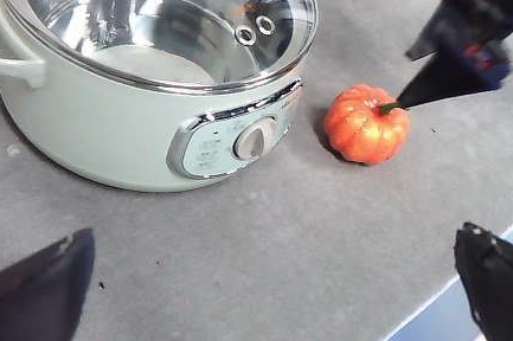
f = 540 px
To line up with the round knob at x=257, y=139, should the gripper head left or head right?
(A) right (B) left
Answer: (B)
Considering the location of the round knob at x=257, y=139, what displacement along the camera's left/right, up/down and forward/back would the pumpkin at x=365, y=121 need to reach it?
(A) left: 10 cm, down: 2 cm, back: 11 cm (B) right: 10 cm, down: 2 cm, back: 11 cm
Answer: (A)
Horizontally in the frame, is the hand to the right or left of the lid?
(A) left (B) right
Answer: (B)
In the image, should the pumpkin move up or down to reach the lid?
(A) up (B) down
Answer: (A)
